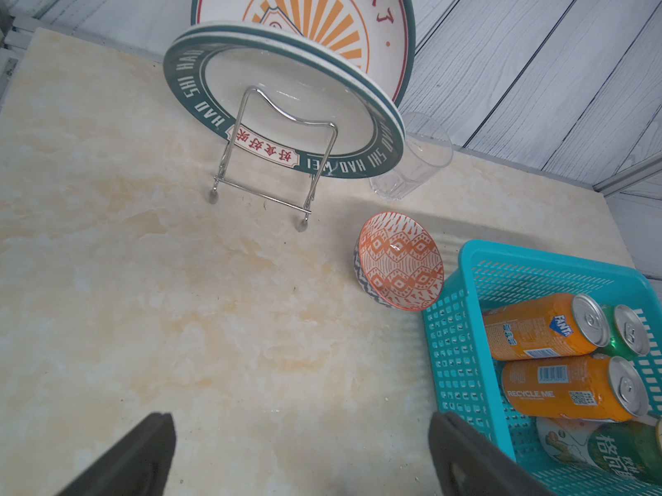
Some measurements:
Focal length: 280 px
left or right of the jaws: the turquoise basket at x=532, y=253 Relative to the end effector, the turquoise basket at x=532, y=253 falls on the right.
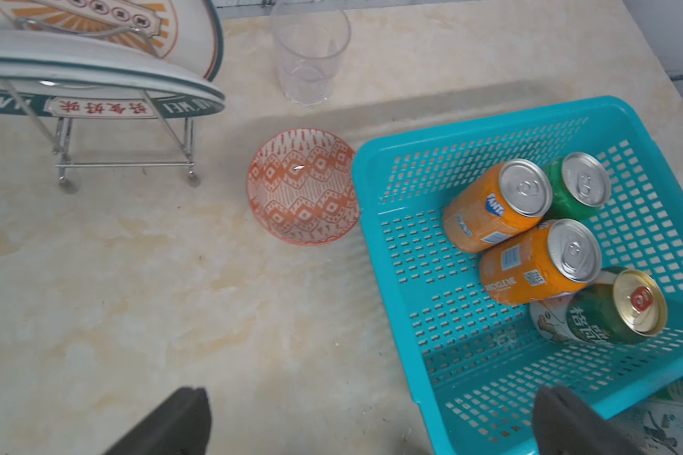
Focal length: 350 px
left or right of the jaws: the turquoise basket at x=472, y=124 Relative to the end effector, the turquoise basket at x=472, y=124 falls on the right.
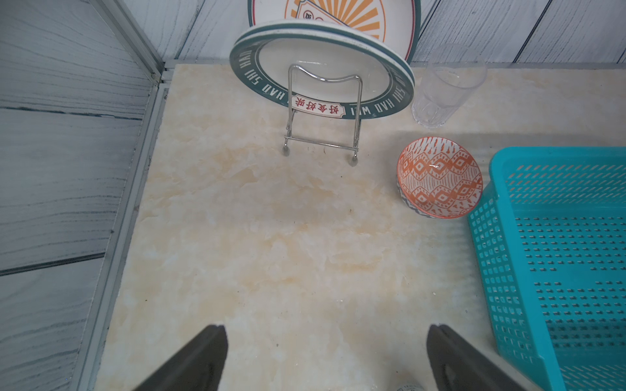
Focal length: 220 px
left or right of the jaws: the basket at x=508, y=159 Relative to the end effector, the basket at x=508, y=159 falls on the right.
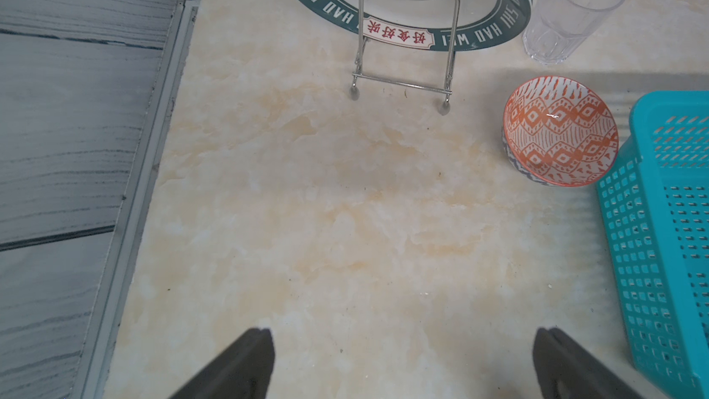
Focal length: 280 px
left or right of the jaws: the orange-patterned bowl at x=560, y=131 Relative to the end effector, the orange-patterned bowl at x=560, y=131 falls on the right.
